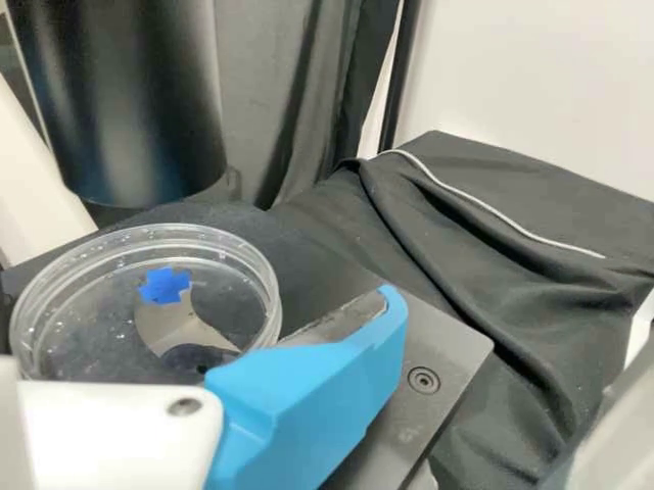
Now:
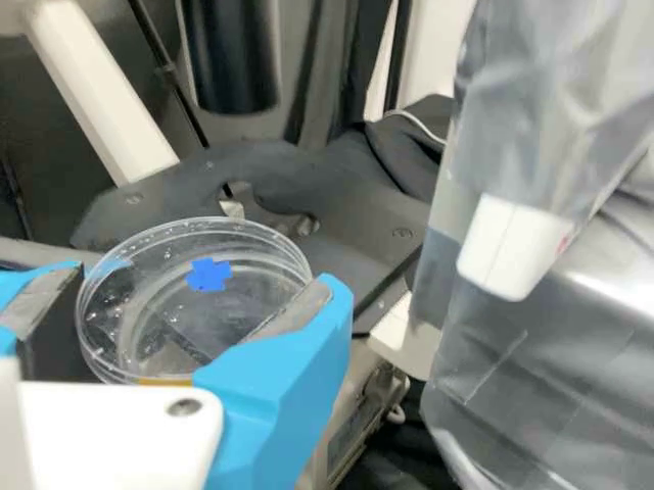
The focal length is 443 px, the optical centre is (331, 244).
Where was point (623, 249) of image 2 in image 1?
out of view
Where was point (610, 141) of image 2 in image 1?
out of view
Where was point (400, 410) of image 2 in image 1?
out of view
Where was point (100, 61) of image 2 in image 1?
out of view
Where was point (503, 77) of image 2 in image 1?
out of view
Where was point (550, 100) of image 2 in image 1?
out of view
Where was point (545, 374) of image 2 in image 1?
out of view
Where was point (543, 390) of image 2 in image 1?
out of view
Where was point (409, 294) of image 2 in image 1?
out of view
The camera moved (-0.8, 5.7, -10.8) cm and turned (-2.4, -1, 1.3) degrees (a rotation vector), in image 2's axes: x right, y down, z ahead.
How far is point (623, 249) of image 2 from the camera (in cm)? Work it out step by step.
In image 1: out of view, so can't triangulate
Estimated depth ≈ 13.5 cm
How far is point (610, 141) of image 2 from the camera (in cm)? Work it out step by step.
In image 1: out of view, so can't triangulate
Estimated depth ≈ 10.3 cm
